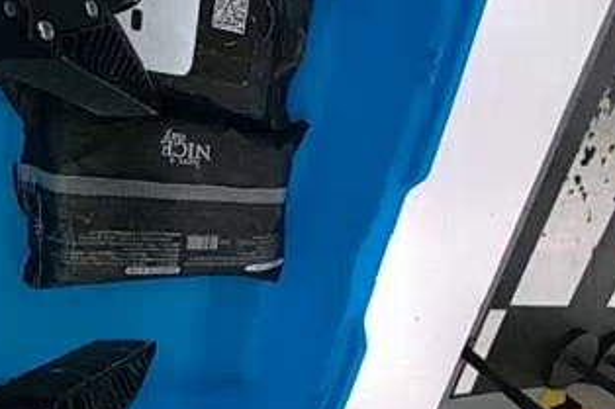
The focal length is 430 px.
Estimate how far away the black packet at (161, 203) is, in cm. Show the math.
Physical span ≈ 12.4 cm
Endpoints: (16, 185), (282, 219)
Apparent span = √((282 − 16)² + (219 − 185)²) = 268 px
Distance from the camera = focal length × physical span / apparent span = 430 × 12.4 / 268 = 19.9 cm
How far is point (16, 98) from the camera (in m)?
0.17
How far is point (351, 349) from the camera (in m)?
0.22
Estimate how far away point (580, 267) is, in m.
1.82
